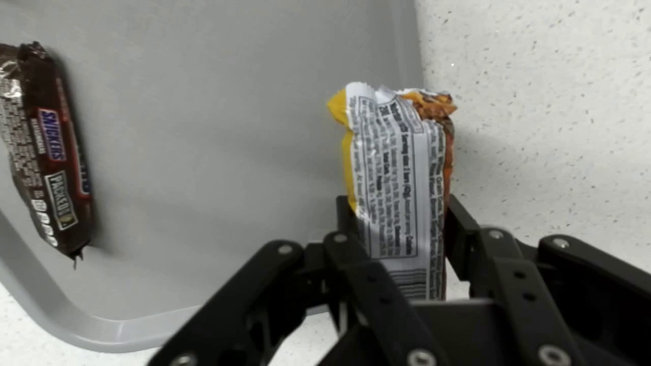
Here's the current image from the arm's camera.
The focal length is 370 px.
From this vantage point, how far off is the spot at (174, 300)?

0.292 m

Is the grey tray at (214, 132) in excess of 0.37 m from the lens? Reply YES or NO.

NO

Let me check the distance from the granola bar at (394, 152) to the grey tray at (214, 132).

0.137 m

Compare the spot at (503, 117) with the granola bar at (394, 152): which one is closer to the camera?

The granola bar at (394, 152)

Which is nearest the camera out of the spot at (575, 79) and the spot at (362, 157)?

The spot at (362, 157)

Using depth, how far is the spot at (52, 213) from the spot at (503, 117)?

0.281 m

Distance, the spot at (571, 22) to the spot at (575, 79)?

0.035 m

